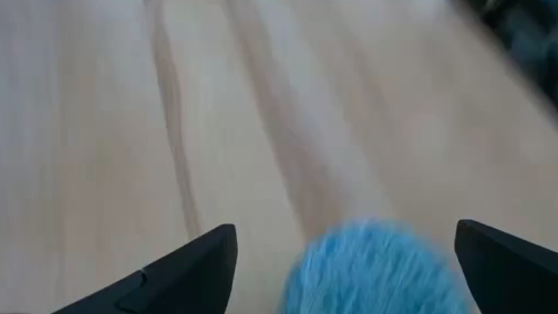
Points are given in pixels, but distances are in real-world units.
How far does pixel column 35, row 212 sit from pixel column 204, row 80? Reply in plain English.

roughly 108 millimeters

How far does pixel column 489, row 100 sit from pixel column 71, row 301? Reply in plain English.

roughly 270 millimeters

How far does pixel column 83, row 14 sit from pixel column 166, row 178? Reply in plain English.

roughly 134 millimeters

Checking: how far is pixel column 83, row 14 from my camera right now? Reply in plain English.

237 millimeters from the camera.

Estimate the distance from the camera to pixel column 166, row 178. Reply in plain English.

That's 178 millimeters.

Could you estimate how far pixel column 35, row 212 is from the camera? Reply in plain English.

Roughly 161 millimeters.

Of pixel column 489, row 100 and pixel column 71, row 301, which one is farther from the camera? Reply in plain English.

My answer is pixel column 489, row 100.

